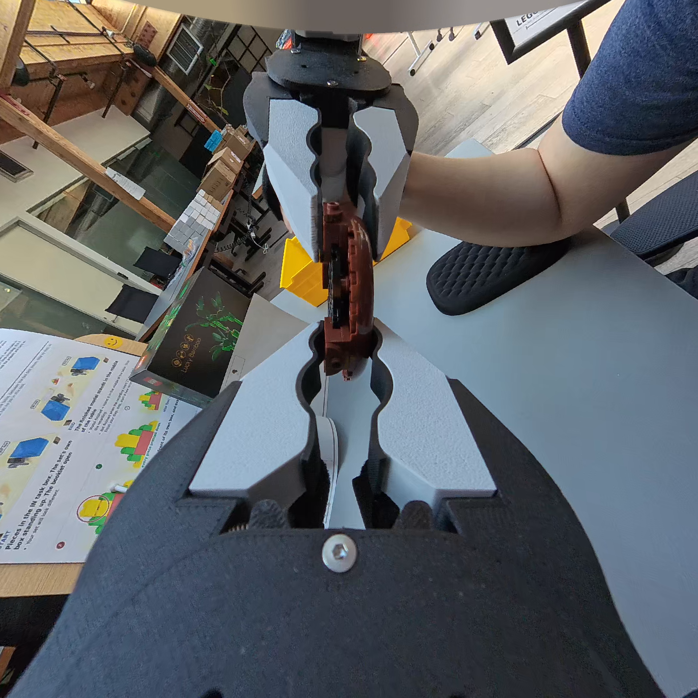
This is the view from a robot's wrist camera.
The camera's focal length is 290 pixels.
> Which of the printed instruction sheet near (57,434) and the reddish-brown lego assembly near (349,287) is the camera farther from?
printed instruction sheet
> Which of the dark set box near (196,332) and the grey table near (565,378) is the camera farther from?
dark set box
> Which of the yellow bin near (301,272) and the surface at (60,365) is the camera farther from?
yellow bin near (301,272)
> Which of the surface at (535,201) and the surface at (357,245) is the camera farther from?
surface at (535,201)
> Which of the surface at (76,4) and the surface at (606,518) is the camera farther from?
surface at (76,4)
> Looking at this photo, what's the depth of the surface at (65,425) in inches? Digits only.
15
> Camera distance of the surface at (88,390) in inches? Digits only.
17
> What distance is there between the printed instruction sheet near (57,434) and the yellow bin near (301,272) in inches? Digits only.
18
